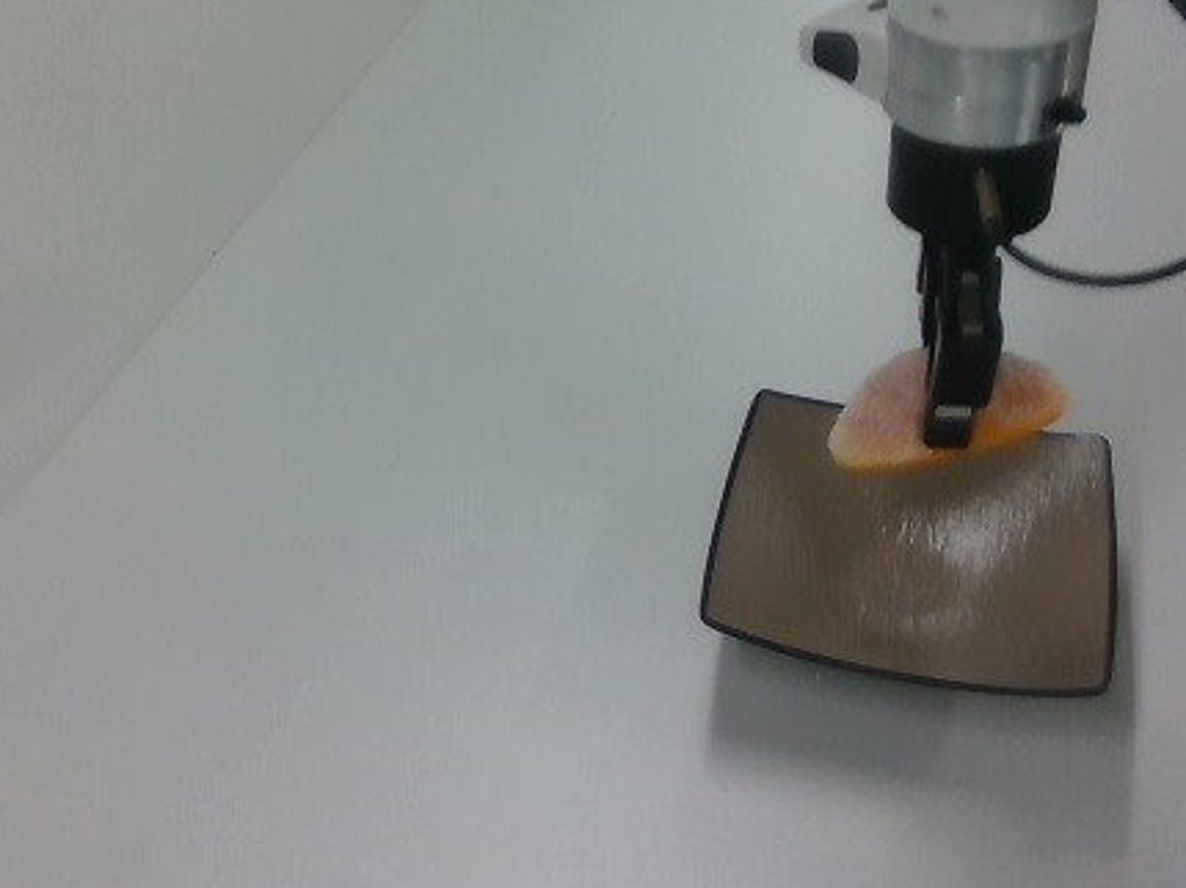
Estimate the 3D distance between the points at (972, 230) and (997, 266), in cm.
4.1
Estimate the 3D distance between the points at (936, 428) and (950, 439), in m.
0.010
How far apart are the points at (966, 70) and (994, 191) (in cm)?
6.7
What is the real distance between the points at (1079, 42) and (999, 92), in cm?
4.0
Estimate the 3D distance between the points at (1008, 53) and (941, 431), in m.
0.214
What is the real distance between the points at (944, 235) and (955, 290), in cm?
2.9
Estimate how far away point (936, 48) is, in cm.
71.9
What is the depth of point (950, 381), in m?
0.805
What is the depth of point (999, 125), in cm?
72.8
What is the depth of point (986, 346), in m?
0.769
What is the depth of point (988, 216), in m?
0.762
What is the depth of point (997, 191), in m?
0.755
